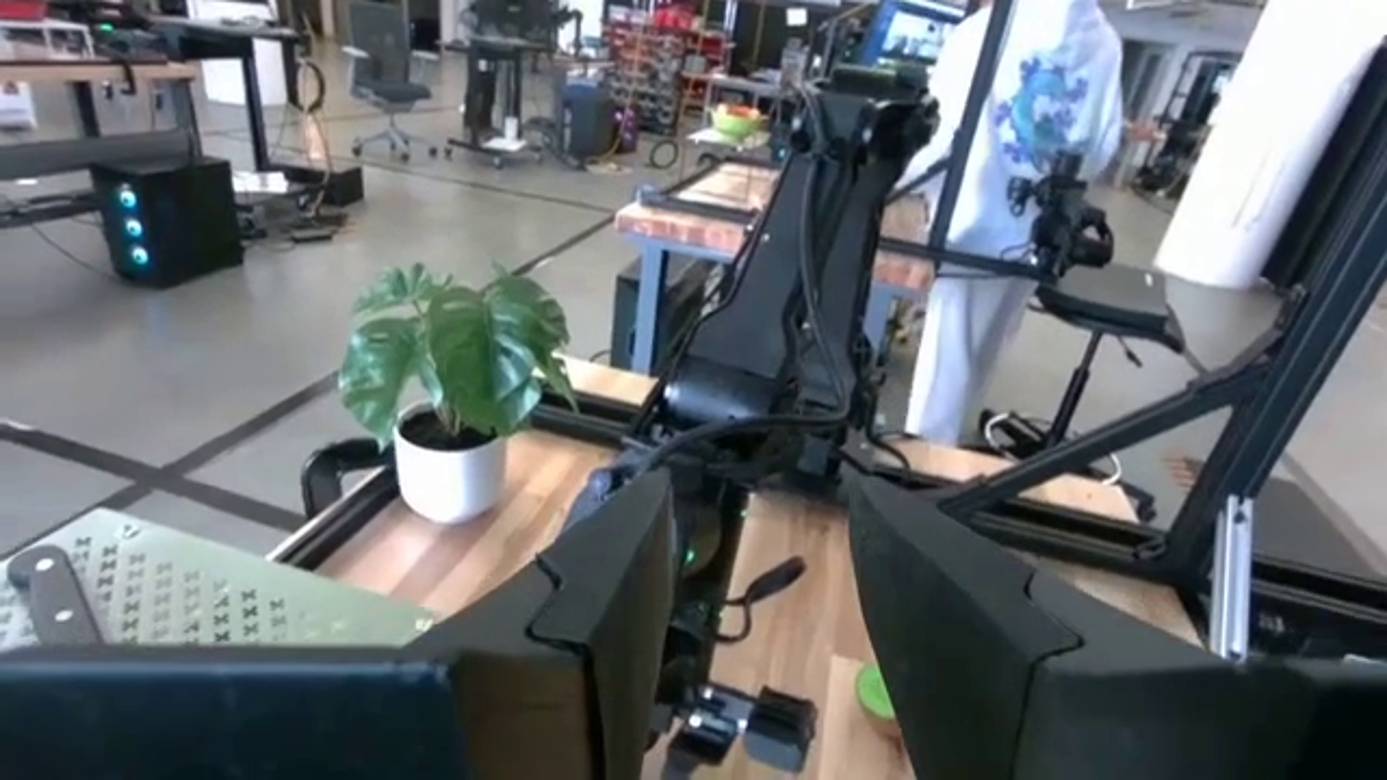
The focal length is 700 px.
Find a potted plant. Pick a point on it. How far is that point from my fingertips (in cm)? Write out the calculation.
Where the fingertips would meet: at (762, 518), depth ≈ 11.0 cm
Potted plant: at (464, 339), depth ≈ 50.6 cm
Forward = object depth − fingertip depth = 50.6 − 11.0 = 39.6 cm
Right of the fingertips ≈ -17.8 cm
Down from the fingertips ≈ -6.0 cm
Straight-line distance = √(forward² + right² + down²) = √(39.6² + (-17.8)² + (-6.0)²) = 43.8 cm
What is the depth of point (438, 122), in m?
5.785
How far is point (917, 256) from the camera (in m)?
1.656
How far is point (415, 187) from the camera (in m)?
5.028
